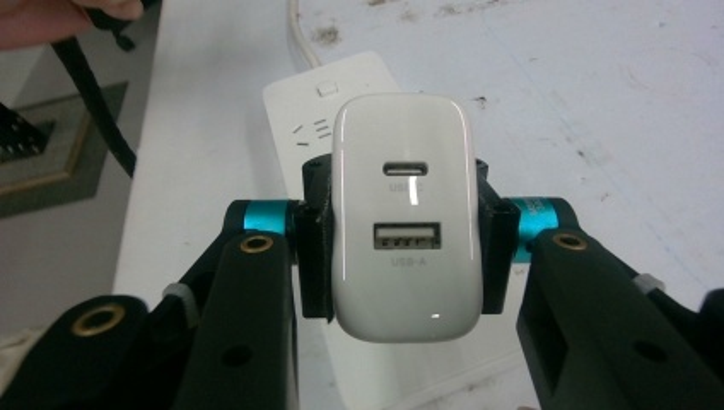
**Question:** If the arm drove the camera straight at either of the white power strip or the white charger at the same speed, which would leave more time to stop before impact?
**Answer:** The white power strip

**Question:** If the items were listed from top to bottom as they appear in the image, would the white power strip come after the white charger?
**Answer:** No

